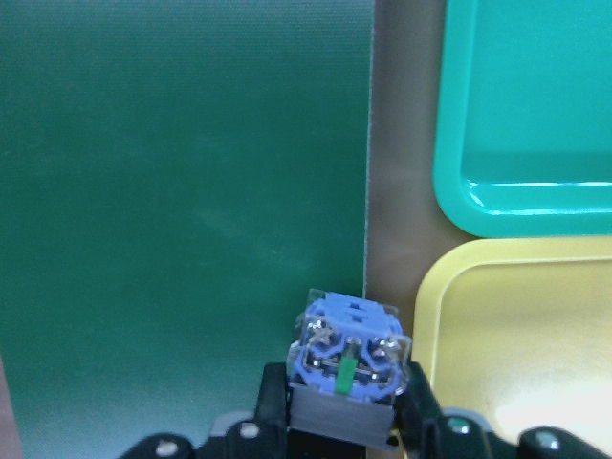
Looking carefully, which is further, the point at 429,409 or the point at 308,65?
the point at 308,65

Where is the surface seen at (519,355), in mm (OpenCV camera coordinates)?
(136, 84, 289)

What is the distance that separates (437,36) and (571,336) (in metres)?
0.209

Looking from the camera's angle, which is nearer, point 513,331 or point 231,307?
point 231,307

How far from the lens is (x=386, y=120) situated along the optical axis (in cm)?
24.2

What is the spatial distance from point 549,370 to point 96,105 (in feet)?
1.005

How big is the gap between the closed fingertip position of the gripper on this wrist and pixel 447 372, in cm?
15.4

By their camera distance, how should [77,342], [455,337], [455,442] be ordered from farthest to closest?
[455,337] > [77,342] > [455,442]

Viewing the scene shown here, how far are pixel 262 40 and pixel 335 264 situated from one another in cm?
9.0

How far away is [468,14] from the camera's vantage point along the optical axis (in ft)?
0.676

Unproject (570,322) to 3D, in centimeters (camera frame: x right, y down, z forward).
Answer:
(16.8, 6.3, 28.6)

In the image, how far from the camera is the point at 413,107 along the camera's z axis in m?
0.241

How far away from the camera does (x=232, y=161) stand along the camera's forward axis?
16.6 centimetres

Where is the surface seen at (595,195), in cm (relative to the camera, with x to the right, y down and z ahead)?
(15.8, -1.7, 24.6)

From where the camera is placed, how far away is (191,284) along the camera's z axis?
0.177 metres

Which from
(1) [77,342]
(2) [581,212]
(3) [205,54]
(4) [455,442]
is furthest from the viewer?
(2) [581,212]

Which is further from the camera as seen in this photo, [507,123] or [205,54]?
[507,123]

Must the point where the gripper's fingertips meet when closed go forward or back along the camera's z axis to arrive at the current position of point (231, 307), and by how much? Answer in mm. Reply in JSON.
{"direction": "forward", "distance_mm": 23}

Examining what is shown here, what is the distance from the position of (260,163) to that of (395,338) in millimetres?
80

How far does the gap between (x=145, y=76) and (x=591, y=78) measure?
23.3cm

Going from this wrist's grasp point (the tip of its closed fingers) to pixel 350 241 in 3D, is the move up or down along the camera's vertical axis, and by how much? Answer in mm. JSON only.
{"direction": "up", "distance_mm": 54}

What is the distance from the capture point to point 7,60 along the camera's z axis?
0.484 feet

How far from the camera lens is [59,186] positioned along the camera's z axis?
0.528ft

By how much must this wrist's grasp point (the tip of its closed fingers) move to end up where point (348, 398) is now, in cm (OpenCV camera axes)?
(0.0, -0.7, -2.4)

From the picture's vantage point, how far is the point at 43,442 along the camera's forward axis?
18.9 centimetres

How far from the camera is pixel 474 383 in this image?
0.957ft

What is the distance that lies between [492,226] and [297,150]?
12.3 cm
